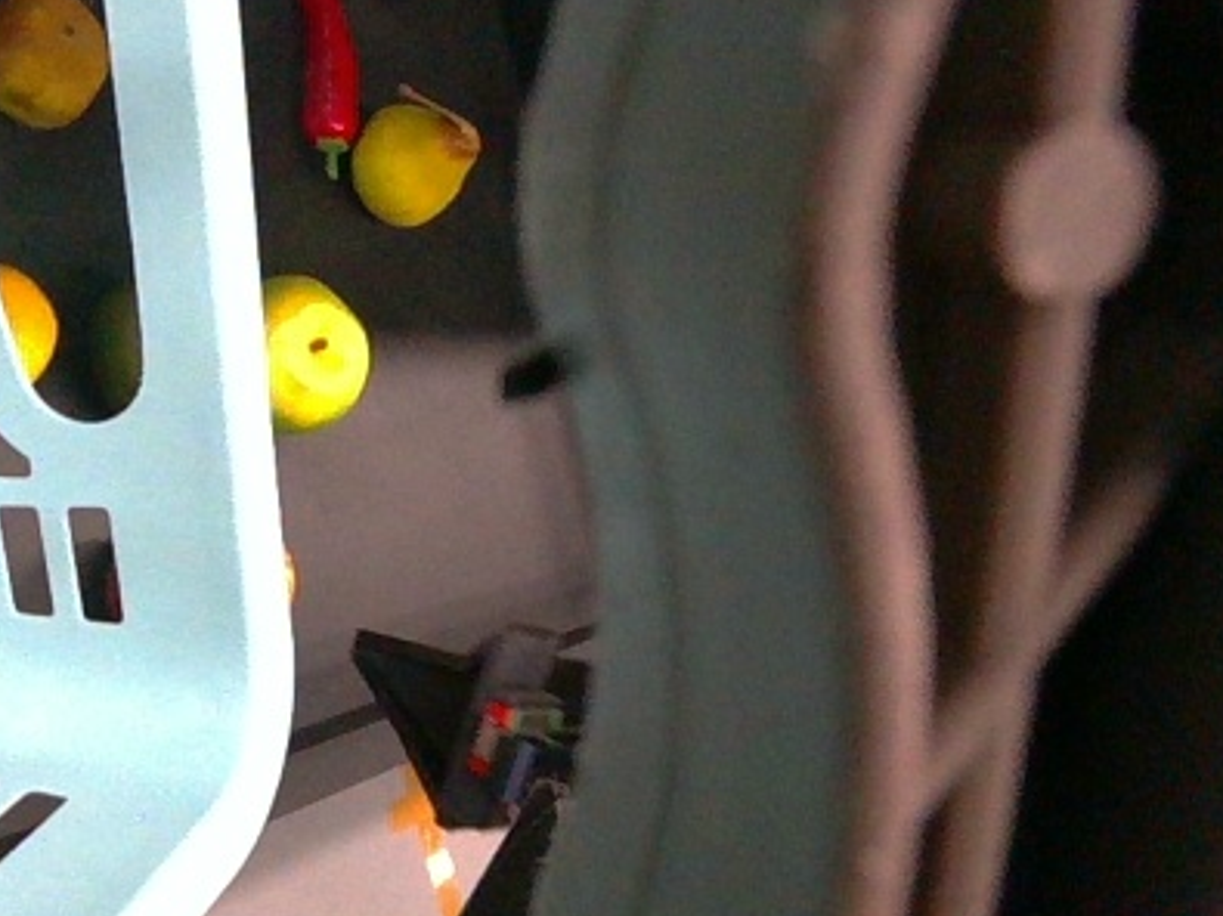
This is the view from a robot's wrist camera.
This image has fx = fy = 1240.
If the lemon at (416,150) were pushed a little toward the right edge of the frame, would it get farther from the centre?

no

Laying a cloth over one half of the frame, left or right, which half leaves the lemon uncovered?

right

